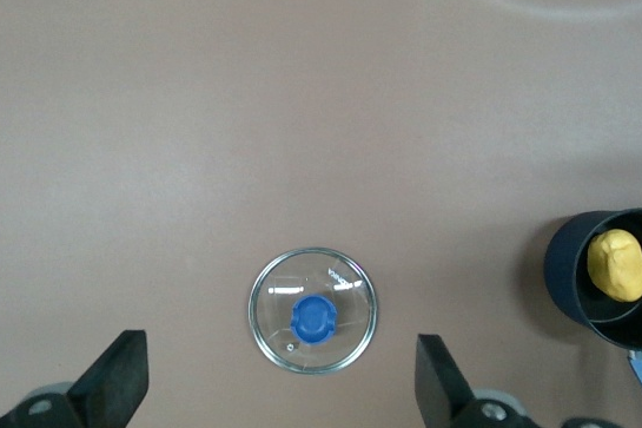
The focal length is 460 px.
Right or left: which way to slide the gripper toward the lid?

right

What forward distance along the gripper's pointing direction separates the fingertips from the lid?

0.401 m

